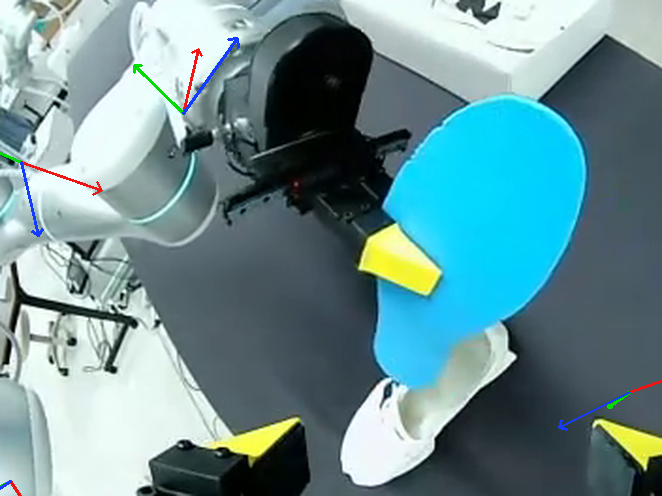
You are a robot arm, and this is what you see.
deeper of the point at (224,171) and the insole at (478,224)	The point at (224,171)
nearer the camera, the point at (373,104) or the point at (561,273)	The point at (561,273)
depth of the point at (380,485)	48.9 centimetres
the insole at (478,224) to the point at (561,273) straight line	39.2 centimetres
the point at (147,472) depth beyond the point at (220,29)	141.5 centimetres
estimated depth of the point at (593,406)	39.7 centimetres
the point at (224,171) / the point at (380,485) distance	63.2 centimetres
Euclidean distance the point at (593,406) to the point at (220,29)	57.6 centimetres
